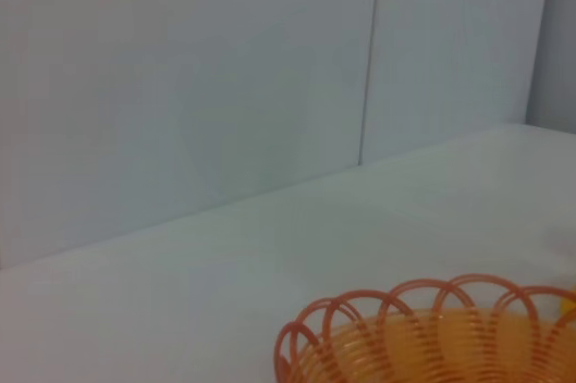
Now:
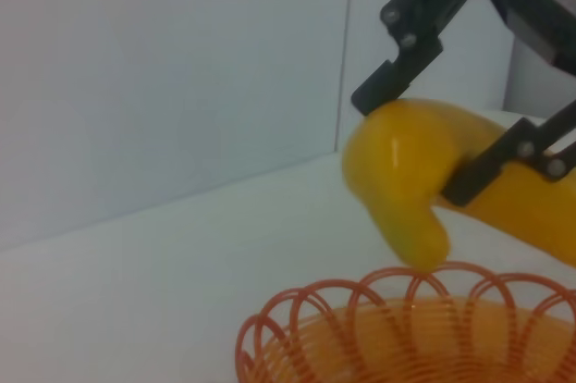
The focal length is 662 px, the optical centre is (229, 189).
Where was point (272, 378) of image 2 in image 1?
[307, 382]
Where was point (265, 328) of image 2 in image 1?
[300, 334]
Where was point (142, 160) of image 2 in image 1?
[174, 173]
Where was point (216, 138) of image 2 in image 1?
[244, 152]
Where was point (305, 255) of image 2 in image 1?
[332, 265]
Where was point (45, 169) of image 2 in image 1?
[84, 181]
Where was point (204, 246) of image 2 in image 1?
[234, 256]
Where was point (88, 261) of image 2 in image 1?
[125, 269]
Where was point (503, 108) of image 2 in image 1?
[525, 120]
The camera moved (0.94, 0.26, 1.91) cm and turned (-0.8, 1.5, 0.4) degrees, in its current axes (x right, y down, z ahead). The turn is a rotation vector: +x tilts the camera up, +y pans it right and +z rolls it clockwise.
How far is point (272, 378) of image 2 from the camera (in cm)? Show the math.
Same point in image 1: (307, 382)
Lens distortion: small
Corrected for the turn = (307, 382) rotated by (0.8, -1.5, -0.4) degrees = (291, 371)
Shift in x = 291 - 272 = 19 px
Pixels from centre = 291 - 229 = 62 px
Depth = (focal length * move right - pixels from centre * move ahead) / shift = (662 * 0.94 - 62 * 1.91) / 19 = (622.28 - 118.42) / 19 = 503.86 / 19 = 26.5 cm
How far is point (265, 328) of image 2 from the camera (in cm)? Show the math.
Same point in image 1: (300, 334)
Lens distortion: small
Corrected for the turn = (300, 334) rotated by (0.8, -1.5, -0.4) degrees = (283, 324)
Shift in x = 283 - 265 = 18 px
Pixels from centre = 283 - 229 = 54 px
Depth = (focal length * move right - pixels from centre * move ahead) / shift = (662 * 0.94 - 54 * 1.91) / 18 = (622.28 - 103.14) / 18 = 519.14 / 18 = 28.8 cm
